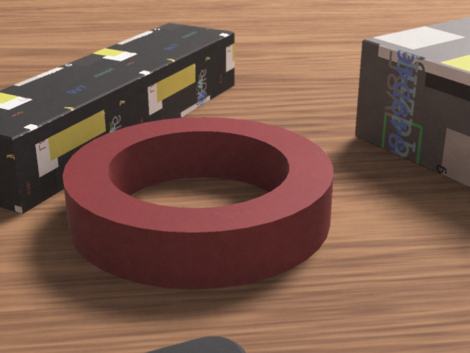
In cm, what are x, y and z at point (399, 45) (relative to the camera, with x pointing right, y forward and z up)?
(8.2, 36.5, 6.5)

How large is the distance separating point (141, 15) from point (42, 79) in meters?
0.292

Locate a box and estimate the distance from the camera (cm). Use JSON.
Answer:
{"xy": [104, 102], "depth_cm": 35.4}

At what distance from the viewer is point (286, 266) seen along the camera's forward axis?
0.911 feet

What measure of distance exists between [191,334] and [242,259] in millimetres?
35

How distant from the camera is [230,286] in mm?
269

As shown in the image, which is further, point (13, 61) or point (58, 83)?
point (13, 61)

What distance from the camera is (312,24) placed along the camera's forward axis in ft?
2.039

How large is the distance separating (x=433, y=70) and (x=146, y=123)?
0.138 meters

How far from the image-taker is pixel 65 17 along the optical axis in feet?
2.115

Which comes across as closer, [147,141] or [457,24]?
[147,141]

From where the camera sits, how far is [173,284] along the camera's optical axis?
26.7cm

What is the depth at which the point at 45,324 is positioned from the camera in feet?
0.816

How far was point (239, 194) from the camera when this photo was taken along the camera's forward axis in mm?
336

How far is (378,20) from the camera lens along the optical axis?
63.6 cm

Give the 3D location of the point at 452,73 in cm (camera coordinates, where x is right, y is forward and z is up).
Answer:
(9.9, 33.3, 4.7)

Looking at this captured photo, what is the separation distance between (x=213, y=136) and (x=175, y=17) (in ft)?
1.077

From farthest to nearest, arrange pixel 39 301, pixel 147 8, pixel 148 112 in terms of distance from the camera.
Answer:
pixel 147 8 > pixel 148 112 > pixel 39 301
